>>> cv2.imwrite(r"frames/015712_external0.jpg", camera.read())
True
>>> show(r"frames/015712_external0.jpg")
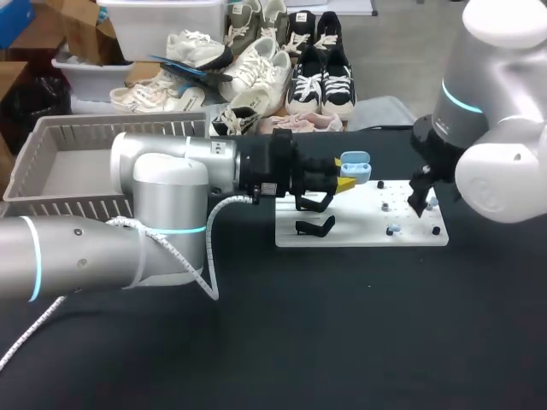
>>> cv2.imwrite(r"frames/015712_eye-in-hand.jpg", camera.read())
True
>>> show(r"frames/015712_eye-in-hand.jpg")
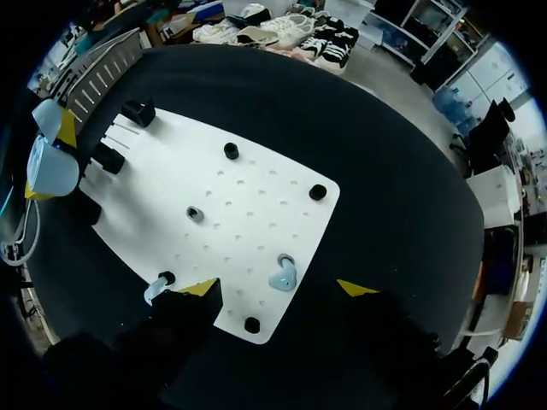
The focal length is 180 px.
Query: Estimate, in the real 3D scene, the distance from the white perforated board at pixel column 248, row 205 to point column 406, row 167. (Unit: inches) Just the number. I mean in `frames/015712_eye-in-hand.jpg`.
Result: 7.6
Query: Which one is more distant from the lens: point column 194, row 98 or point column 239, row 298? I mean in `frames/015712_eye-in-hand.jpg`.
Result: point column 194, row 98
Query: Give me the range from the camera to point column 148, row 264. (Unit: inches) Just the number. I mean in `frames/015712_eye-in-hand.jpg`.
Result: 5.0
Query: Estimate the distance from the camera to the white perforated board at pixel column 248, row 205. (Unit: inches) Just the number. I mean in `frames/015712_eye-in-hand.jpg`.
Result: 5.6
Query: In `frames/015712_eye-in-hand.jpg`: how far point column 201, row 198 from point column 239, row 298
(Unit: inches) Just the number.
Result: 3.5
